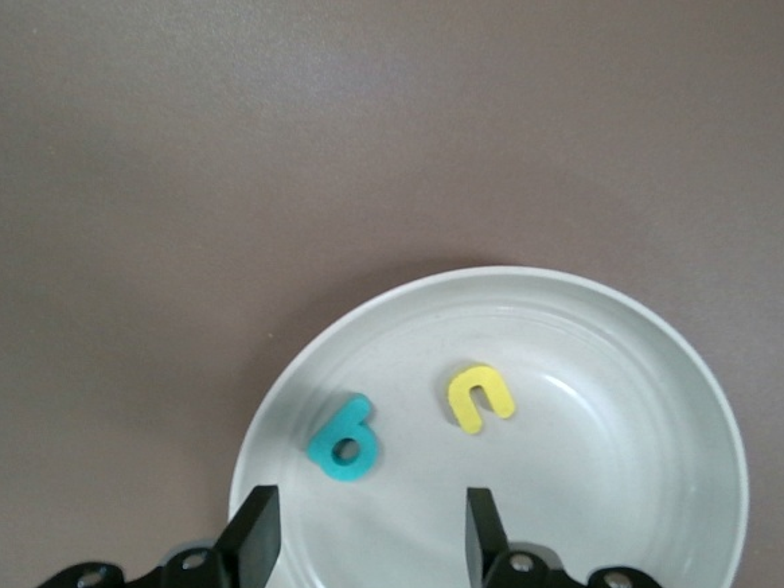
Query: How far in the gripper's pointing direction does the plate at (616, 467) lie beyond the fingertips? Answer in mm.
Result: 51 millimetres.
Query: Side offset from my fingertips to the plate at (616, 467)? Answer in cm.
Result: 9.8 centimetres right.
